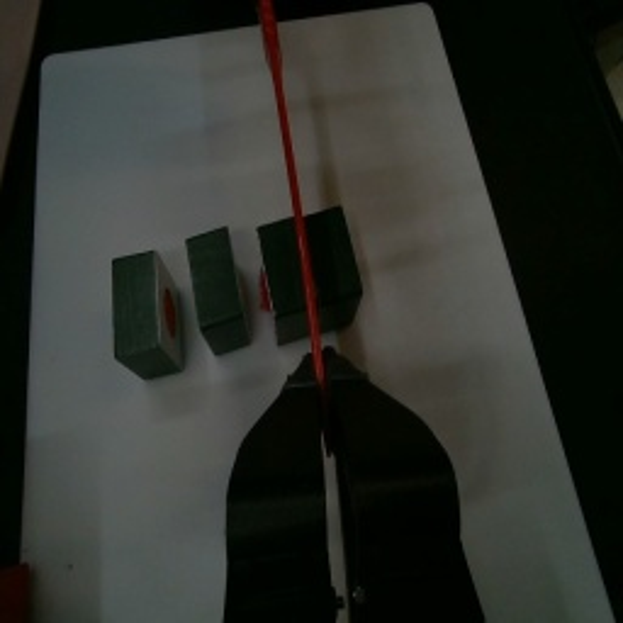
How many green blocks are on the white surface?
Three green blocks
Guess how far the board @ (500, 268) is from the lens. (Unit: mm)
About 217 mm.
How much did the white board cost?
Can't tell from the photo
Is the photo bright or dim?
Dim
